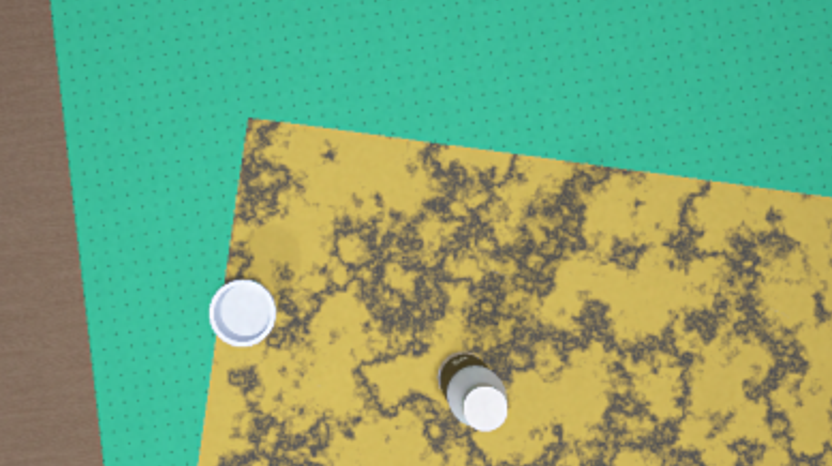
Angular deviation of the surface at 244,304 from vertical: 90 degrees
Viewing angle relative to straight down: 4 degrees
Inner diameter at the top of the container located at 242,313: 46 mm
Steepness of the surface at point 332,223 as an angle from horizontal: 0 degrees
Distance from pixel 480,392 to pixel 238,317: 221 mm
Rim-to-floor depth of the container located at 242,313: 27 mm
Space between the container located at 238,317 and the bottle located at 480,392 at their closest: 140 mm
